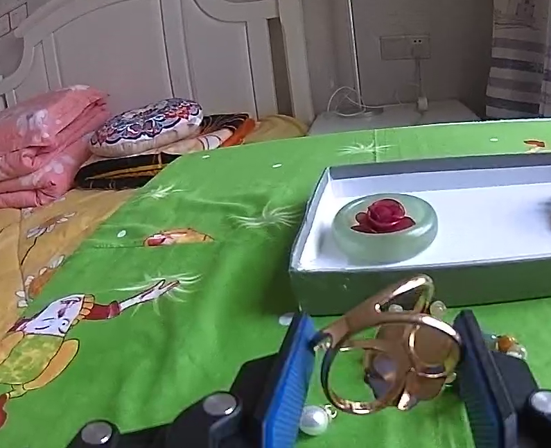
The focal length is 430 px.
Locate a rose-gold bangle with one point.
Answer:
(394, 365)

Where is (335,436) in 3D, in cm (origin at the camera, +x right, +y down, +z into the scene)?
(2.3, 9.5, 17.4)

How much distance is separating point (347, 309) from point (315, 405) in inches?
2.71

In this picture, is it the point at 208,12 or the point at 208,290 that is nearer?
the point at 208,290

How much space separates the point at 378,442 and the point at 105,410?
151mm

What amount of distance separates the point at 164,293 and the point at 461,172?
272 mm

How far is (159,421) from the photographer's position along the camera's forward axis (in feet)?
0.665

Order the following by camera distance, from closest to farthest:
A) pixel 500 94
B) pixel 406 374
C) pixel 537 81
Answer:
pixel 406 374 < pixel 537 81 < pixel 500 94

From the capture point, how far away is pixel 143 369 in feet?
0.789

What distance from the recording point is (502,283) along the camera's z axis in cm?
21.4

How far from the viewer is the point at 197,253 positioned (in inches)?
14.00

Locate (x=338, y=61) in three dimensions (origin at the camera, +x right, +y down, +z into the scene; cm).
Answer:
(20.2, -56.9, 141.6)

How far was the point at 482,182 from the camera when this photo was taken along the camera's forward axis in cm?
35.3

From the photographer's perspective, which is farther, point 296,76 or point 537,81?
point 296,76

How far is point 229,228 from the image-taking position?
387 millimetres

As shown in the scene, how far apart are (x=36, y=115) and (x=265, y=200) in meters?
1.190

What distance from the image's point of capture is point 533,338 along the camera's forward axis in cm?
19.1

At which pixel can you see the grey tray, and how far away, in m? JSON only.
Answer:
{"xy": [497, 282], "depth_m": 0.215}

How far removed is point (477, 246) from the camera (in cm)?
27.6
